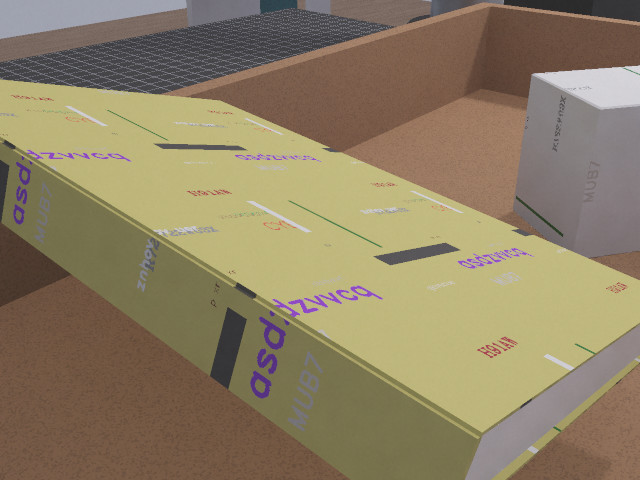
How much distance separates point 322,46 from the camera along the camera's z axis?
80.8cm

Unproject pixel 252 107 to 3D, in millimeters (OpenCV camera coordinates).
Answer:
(-40, -78, 426)

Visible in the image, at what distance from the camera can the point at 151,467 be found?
0.247 meters

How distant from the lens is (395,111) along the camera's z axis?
55.0 centimetres

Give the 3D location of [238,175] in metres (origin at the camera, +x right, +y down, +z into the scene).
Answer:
(-0.027, -0.022, 0.243)

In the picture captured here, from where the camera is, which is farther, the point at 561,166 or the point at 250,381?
the point at 561,166

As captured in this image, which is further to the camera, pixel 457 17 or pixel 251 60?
pixel 251 60

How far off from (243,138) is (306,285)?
0.148m

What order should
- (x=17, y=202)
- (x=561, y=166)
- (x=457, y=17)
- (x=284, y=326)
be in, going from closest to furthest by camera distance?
(x=284, y=326), (x=17, y=202), (x=561, y=166), (x=457, y=17)

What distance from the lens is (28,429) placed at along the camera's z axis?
26.3cm

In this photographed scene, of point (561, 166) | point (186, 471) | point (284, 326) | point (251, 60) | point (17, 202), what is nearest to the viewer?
point (284, 326)

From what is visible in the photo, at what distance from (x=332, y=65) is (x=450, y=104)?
0.559 feet

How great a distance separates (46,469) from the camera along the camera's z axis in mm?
246

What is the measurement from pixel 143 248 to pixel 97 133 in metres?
0.086

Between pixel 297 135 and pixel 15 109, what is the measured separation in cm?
13.5

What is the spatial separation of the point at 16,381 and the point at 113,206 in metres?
0.142

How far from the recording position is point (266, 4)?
2.044m

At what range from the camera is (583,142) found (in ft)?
1.150

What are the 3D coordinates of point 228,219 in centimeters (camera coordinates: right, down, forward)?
(-2.5, -0.6, 19.6)

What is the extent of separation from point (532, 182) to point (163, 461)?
254 millimetres

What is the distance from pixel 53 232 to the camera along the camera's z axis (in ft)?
0.644

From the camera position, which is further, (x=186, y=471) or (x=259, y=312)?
(x=186, y=471)

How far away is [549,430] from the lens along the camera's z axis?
0.596 feet
